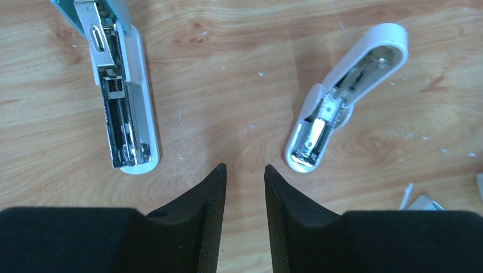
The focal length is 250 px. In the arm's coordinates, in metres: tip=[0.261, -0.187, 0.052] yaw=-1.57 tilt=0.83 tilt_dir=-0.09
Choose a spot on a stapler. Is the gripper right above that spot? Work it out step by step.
Stapler: pixel (376, 57)
Going straight down, the gripper lands at: (240, 160)
Error right in the picture: about 0.069 m
Error up in the picture: about 0.065 m
Picture right, in the arm's axes = (cos(yaw), sin(yaw)) = (cos(-1.57), sin(-1.57)) = (0.001, -1.000)
Picture up, in the arm's axes = (-sin(yaw), cos(yaw)) = (1.000, 0.001)
Move = error right * picture right + error up * picture up = 0.069 * (0.001, -1.000) + 0.065 * (1.000, 0.001) = (0.065, -0.069) m
Goal = tip + move = (0.261, -0.187) + (0.065, -0.069) = (0.326, -0.256) m
Distance to move = sqrt(0.065^2 + (-0.069)^2) = 0.095 m
Lined up (within 0.02 m)? 0.095 >= 0.02, so no
